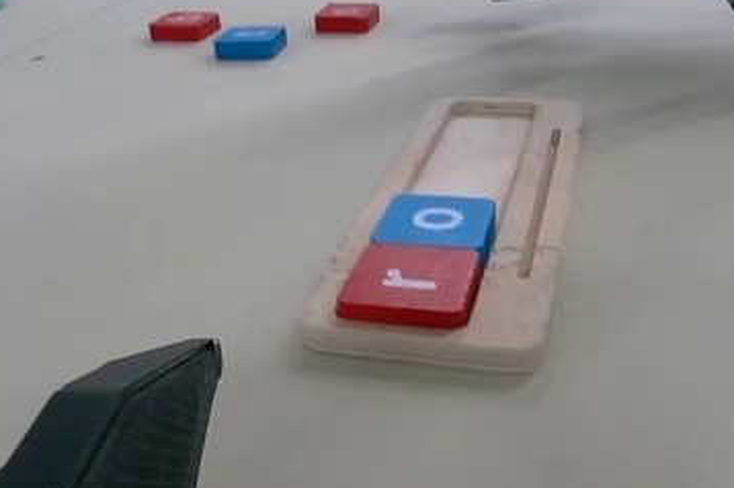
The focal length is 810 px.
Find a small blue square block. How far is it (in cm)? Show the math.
Pixel: (419, 220)
Edge pixels: (384, 214), (494, 229)
Size in the image = sqrt((494 - 384)^2 + (229 - 214)^2) = 111 px
True size: about 3.0 cm
Distance = focal length * true size / size in the image = 810 * 3.0 / 111 = 21.9 cm
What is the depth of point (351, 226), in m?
0.255
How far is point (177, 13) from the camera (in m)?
0.455
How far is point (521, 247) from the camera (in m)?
0.211
